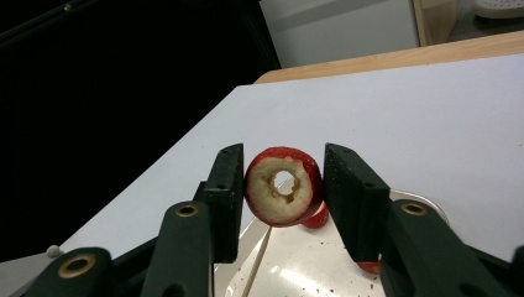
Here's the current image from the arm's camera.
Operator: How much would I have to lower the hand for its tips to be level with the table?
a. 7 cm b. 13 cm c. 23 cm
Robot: b. 13 cm
